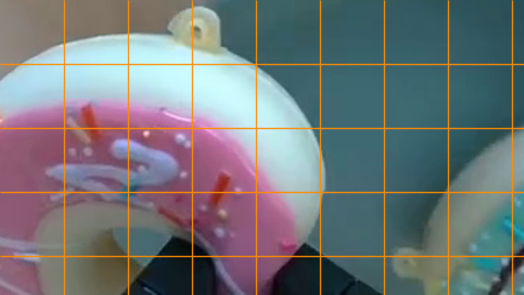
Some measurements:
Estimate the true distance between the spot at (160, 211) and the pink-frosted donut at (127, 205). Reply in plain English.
It comes to 0.5 cm.
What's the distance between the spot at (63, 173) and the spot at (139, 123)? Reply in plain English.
Just about 1.6 cm.
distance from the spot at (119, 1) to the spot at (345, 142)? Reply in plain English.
I'd say 7.2 cm.
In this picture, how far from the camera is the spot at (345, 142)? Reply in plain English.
Its depth is about 14.1 cm.
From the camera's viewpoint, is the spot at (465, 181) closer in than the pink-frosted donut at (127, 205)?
no
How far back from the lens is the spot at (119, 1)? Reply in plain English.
Depth: 14.2 cm.
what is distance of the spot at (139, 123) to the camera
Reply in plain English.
About 7.7 cm from the camera.
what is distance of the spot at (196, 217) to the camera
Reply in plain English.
About 8.1 cm.
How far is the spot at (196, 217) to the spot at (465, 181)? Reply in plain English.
Looks like 6.3 cm.
